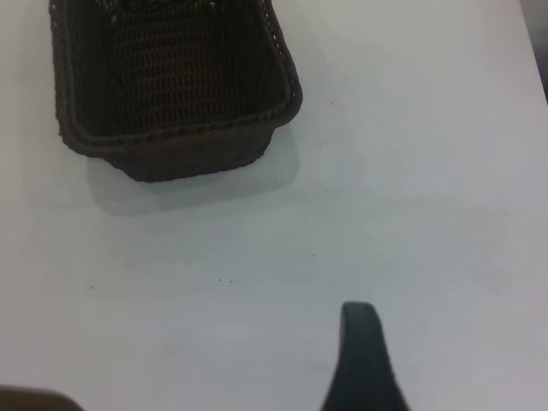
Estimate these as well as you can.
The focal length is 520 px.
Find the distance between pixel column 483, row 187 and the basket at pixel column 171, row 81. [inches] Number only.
13.2

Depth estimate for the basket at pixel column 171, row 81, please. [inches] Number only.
21.5

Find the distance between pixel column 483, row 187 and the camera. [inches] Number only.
20.6

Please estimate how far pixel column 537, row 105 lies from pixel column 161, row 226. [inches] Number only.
17.0

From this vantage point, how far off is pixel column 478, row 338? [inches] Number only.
17.4

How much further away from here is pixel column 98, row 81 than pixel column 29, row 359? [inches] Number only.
2.8

